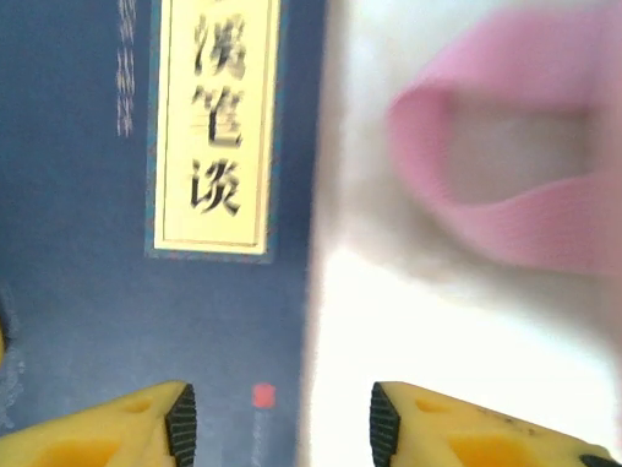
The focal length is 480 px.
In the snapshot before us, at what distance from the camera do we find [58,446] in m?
0.07

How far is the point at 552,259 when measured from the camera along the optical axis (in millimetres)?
126

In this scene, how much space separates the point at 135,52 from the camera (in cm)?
12.8

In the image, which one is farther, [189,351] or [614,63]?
[189,351]

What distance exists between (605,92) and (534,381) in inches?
2.94

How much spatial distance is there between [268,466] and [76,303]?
0.07 m

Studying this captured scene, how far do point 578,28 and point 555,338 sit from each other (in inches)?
3.04

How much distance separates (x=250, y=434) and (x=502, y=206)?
3.82 inches

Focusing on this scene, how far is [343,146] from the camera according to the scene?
13.7 cm

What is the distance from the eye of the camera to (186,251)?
13.5 centimetres

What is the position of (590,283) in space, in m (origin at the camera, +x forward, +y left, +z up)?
(0.124, -0.070, -0.013)

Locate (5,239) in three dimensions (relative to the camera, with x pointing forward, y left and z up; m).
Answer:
(0.133, 0.088, -0.002)

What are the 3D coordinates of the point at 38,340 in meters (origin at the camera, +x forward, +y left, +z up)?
(0.137, 0.080, -0.031)

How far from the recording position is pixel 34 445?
0.07m

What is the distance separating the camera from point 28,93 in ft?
0.42

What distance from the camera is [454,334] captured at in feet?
0.44

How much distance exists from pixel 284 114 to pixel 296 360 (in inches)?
2.80

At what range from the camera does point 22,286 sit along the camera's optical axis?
0.14 meters

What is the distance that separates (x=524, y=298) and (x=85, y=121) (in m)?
0.13
